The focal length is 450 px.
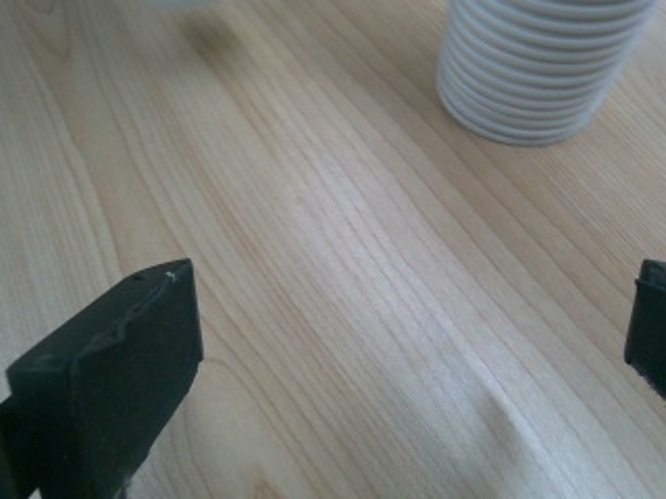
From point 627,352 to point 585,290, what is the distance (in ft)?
0.225

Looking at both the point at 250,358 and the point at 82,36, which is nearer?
the point at 250,358

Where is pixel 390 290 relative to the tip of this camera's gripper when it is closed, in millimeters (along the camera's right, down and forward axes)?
(1, 8, 43)

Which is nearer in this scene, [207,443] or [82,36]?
[207,443]

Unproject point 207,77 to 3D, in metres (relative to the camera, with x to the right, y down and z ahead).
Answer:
(-0.057, -0.079, 0.213)

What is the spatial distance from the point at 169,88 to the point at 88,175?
5.5cm

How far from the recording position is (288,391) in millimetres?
140

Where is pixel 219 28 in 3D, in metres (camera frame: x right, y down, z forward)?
(-0.056, -0.111, 0.231)

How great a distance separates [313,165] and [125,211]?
0.239ft

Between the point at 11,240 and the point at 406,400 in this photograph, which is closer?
the point at 406,400

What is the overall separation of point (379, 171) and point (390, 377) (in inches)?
3.21

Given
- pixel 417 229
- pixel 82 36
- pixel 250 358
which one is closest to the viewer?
pixel 250 358

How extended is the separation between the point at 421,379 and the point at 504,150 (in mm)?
102

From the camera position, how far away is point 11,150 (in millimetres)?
196

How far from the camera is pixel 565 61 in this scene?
14.7 cm

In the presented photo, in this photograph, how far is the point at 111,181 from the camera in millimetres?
185

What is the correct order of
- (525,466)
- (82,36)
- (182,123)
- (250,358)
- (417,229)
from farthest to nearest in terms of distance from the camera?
(82,36), (182,123), (417,229), (250,358), (525,466)

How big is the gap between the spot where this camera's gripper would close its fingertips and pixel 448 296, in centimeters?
4.7

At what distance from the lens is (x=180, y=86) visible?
211mm

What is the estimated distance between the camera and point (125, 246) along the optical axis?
169 millimetres

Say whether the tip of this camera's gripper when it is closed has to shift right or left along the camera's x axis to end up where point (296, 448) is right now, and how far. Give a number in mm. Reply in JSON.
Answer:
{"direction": "left", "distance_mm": 29}

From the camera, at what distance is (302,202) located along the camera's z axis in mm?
175

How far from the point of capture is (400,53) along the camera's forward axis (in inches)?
8.50

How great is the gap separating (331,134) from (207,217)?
6.2cm

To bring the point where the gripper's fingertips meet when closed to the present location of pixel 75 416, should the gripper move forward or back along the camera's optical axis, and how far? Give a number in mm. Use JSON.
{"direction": "back", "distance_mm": 52}

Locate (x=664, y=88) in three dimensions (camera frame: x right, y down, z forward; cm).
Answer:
(15.4, -7.5, 19.6)

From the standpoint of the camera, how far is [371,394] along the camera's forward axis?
0.138m
